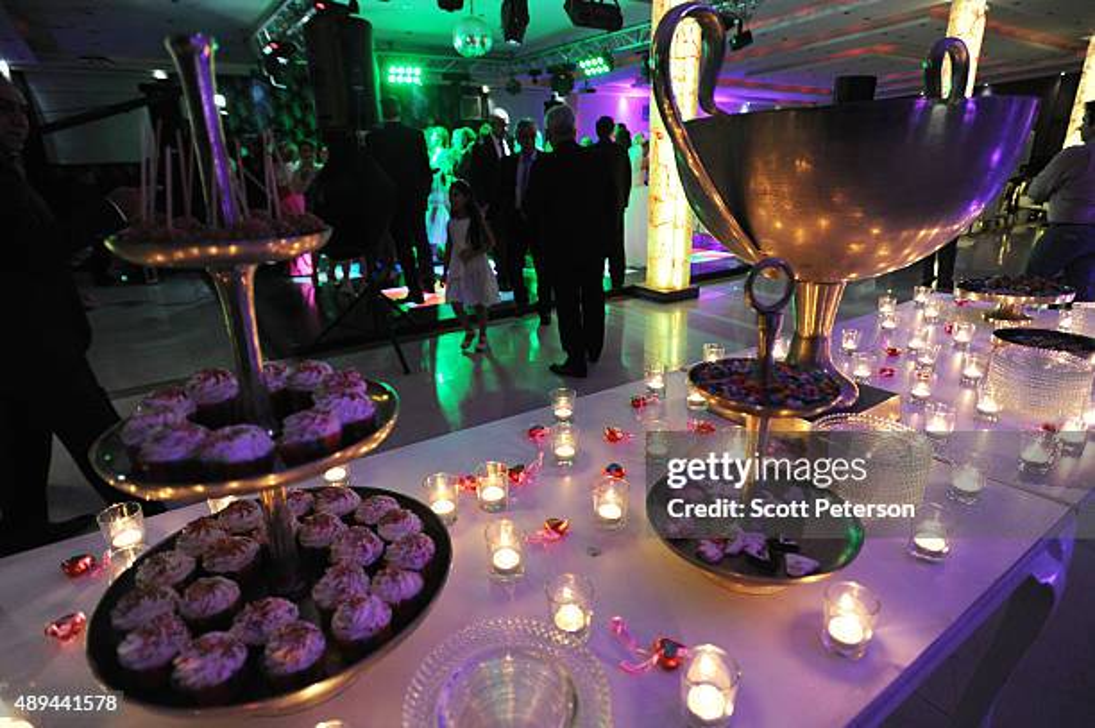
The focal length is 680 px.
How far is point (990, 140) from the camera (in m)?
1.216
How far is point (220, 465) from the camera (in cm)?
111.7
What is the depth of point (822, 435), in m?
1.672
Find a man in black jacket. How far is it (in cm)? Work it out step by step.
Position in the image: (575, 238)
Edge pixels: (564, 106), (585, 374)
Span in the image = sqrt((585 - 564)^2 + (374 - 106)^2) = 269 px
True span ≈ 166.2 cm
Depth = focal length * true span / span in the image = 680 * 166.2 / 269 = 420.1 cm
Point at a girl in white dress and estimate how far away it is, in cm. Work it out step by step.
Position in the image: (469, 263)
Edge pixels: (462, 179), (476, 349)
Span in the image = sqrt((476 - 462)^2 + (349 - 179)^2) = 171 px
True span ≈ 123.5 cm
Depth = focal length * true span / span in the image = 680 * 123.5 / 171 = 491.1 cm
